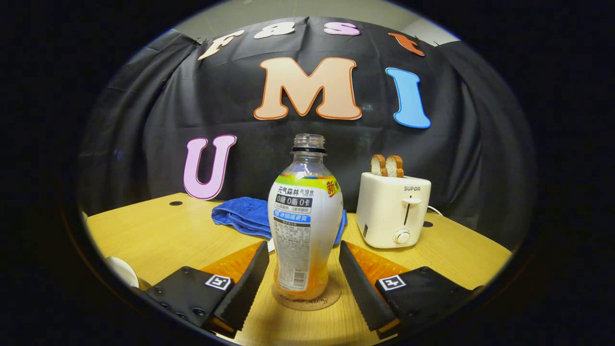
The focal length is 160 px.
Relative to the camera, the spot at pixel (397,212) sits at a depth of 0.25 m.
Relative to the camera, the spot at pixel (413,267) sits at a depth of 0.19 m.
Relative to the camera, the spot at pixel (362,153) sits at a depth of 0.48 m.
Relative to the camera, the spot at pixel (359,286) sits at a depth of 0.08 m.
Relative to the camera, the spot at pixel (269,82) sits at a depth of 0.47 m.
Relative to the camera, the spot at pixel (412,136) sits at a depth of 0.44 m.
In the real scene, the spot at pixel (412,136) and the spot at pixel (397,212) are separated by 0.37 m, point to point.
The 3D distance between the spot at pixel (362,153) and the spot at pixel (269,82) comes to 0.46 m.
